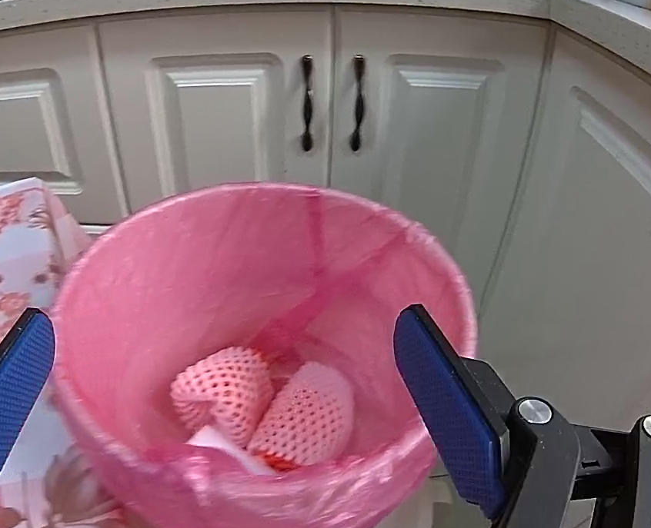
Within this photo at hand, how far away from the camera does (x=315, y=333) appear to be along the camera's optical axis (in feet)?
1.362

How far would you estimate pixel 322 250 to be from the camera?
0.370 meters

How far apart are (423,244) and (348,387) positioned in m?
0.165

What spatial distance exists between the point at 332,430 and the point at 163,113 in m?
0.449

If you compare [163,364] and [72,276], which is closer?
[72,276]

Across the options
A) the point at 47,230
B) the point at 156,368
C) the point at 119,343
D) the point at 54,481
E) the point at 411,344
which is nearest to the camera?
the point at 411,344

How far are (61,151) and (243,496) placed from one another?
610 mm

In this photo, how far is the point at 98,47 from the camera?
50.4 cm

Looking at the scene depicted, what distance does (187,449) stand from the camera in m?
0.175

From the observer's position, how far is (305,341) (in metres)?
0.424

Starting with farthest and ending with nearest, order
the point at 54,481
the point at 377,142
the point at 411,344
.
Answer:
1. the point at 377,142
2. the point at 54,481
3. the point at 411,344

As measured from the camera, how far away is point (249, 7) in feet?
1.609

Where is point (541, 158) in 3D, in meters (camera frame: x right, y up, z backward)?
(0.314, 0.135, -0.619)

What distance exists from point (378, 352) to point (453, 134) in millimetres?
371

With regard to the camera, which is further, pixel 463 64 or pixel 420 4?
pixel 463 64

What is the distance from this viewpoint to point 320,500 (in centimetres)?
16.7

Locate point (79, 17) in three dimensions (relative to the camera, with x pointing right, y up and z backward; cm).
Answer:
(-29.6, 30.2, -46.9)

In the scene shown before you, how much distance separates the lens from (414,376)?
11.1 centimetres

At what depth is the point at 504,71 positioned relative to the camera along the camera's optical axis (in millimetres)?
567

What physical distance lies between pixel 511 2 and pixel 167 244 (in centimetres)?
47.9

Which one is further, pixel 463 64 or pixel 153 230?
pixel 463 64

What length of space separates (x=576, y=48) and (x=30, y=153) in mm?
771

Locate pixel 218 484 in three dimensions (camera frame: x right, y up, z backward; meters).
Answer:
(-0.036, -0.086, -0.165)
